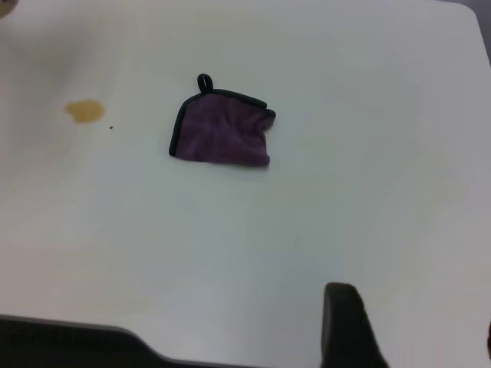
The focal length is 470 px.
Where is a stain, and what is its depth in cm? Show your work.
Position in the image: (87, 110)
Edge pixels: (71, 114), (103, 107)
Size in pixels = √((103 - 71)² + (114 - 107)²) = 33 px
True size ≈ 4.0 cm
Distance = focal length · true size / size in pixels = 470 · 4.0 / 33 = 57.0 cm
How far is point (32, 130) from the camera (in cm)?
57.0
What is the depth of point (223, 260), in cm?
49.8
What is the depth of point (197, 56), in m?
0.651
